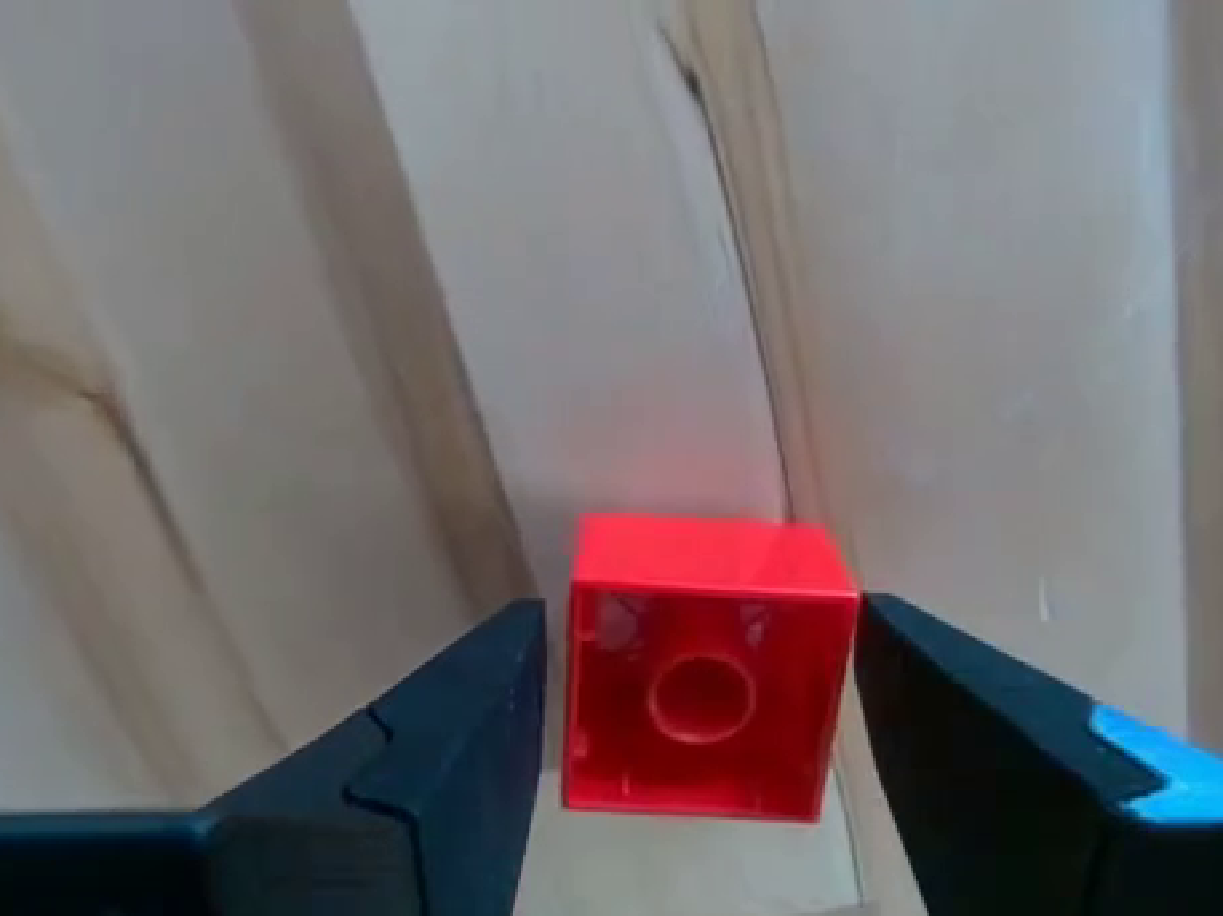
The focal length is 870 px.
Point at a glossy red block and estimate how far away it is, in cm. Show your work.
Location: (714, 602)
Edges: (702, 813), (718, 522)
Size in pixels = sqrt((718 - 702)^2 + (813 - 522)^2) = 291 px
Actual size: about 3.5 cm
Distance = focal length * actual size / size in pixels = 870 * 3.5 / 291 = 10.5 cm
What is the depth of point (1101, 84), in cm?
9.7
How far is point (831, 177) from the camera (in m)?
0.101
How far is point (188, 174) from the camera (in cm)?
10.0
